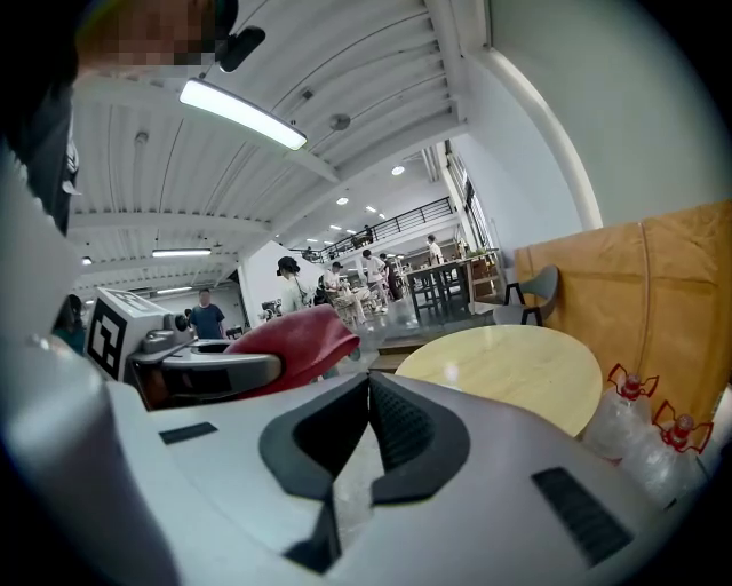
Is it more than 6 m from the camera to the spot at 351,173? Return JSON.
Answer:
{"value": false}
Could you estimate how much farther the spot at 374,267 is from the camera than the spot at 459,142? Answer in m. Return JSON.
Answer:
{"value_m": 1.86}
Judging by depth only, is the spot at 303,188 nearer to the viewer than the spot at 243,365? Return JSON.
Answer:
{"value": false}
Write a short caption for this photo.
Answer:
Gripper's view of a busy indoor workspace
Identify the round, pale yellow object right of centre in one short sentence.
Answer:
It is a round table with a pale yellow top.
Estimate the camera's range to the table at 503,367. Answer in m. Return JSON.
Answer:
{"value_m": 0.38}
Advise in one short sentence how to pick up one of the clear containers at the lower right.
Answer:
Grip it by the red handle at its top and keep it upright as you lift.
